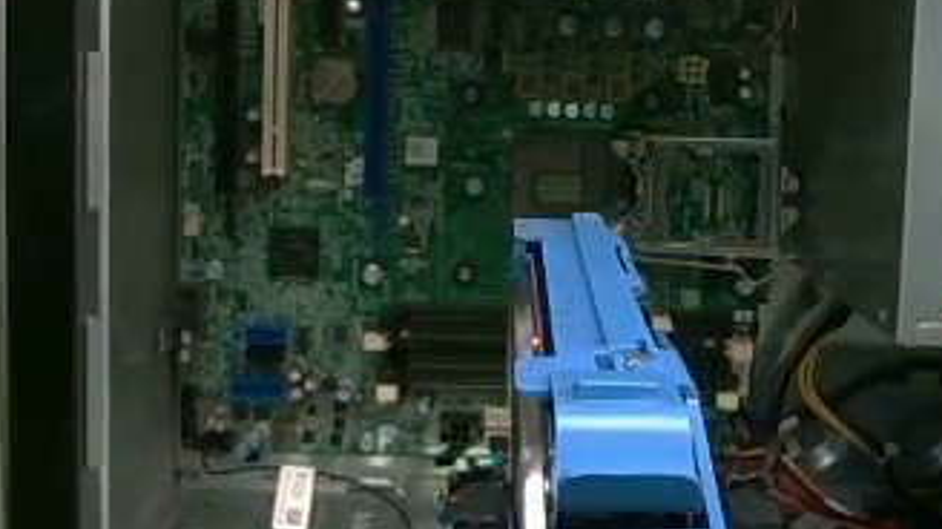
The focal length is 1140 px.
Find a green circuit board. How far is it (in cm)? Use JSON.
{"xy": [406, 81], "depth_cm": 47.4}
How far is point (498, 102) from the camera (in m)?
0.47
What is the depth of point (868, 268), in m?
0.37
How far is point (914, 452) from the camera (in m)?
0.49
